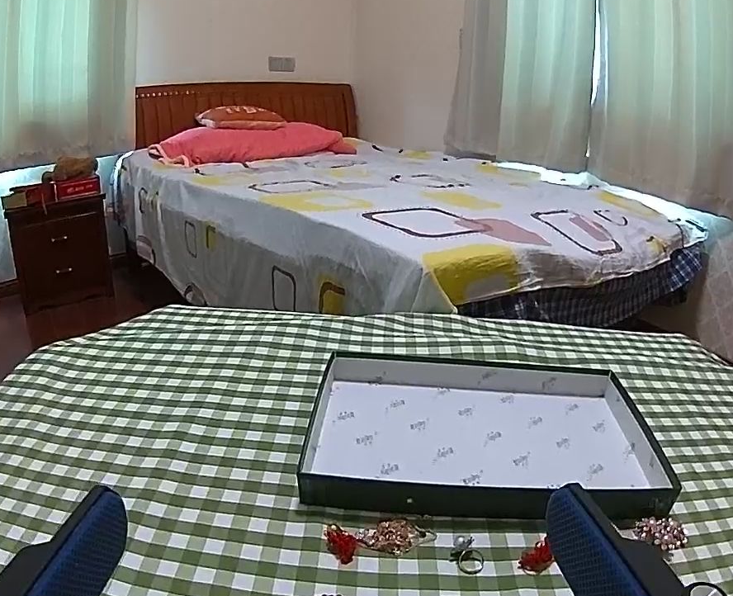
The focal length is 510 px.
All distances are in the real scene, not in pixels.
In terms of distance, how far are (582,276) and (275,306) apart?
27.75 inches

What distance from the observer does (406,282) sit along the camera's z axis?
81.8 centimetres

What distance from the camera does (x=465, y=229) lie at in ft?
3.343

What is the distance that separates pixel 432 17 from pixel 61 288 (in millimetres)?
2312

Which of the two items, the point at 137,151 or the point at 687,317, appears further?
the point at 137,151

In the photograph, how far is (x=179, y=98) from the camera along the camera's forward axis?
239.8 centimetres

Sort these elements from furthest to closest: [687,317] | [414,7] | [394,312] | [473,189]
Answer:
[414,7]
[687,317]
[473,189]
[394,312]

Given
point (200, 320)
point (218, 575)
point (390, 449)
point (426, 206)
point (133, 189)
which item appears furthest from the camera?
point (133, 189)

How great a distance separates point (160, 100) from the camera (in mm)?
2333

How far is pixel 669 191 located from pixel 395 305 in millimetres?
1405

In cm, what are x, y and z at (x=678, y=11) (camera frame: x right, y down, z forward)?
(116.3, -109.5, 140.5)

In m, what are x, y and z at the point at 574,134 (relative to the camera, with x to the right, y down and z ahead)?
(0.866, -0.697, 1.931)

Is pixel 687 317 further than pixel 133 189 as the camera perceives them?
No

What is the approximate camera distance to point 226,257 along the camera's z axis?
1.329 metres

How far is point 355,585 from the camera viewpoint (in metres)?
0.312

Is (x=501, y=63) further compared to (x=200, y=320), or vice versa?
(x=501, y=63)

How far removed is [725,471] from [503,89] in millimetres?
2045

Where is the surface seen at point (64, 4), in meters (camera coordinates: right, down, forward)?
(-1.394, -1.454, 1.819)

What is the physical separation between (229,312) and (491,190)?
1.072m

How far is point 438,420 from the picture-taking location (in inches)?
19.91

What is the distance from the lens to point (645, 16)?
1.533m

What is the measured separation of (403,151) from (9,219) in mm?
1975

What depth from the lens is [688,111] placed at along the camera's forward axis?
149.7cm
